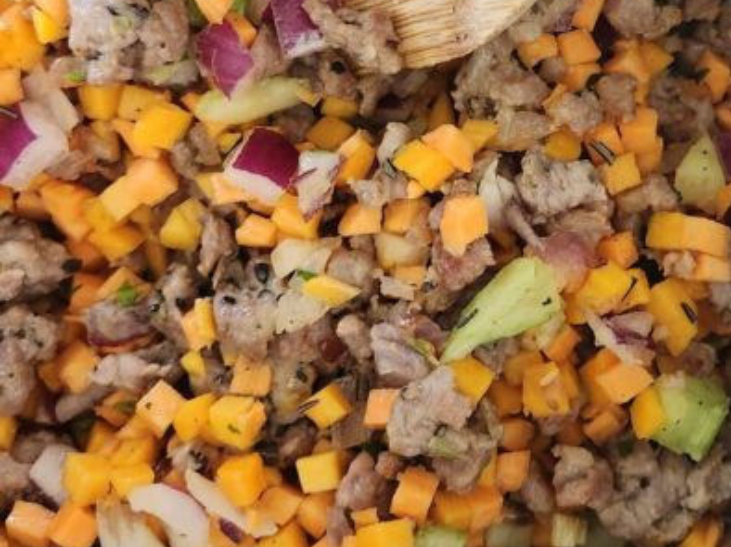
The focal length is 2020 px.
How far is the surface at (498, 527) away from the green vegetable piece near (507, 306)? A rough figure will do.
approx. 5 cm
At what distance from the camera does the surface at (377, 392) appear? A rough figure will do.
approx. 41 cm
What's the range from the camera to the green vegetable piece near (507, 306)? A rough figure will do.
approx. 40 cm
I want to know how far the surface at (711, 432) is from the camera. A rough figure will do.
approx. 41 cm
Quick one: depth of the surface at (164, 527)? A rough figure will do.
approx. 41 cm
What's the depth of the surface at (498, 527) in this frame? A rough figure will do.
approx. 42 cm
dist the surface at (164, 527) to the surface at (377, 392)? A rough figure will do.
approx. 5 cm
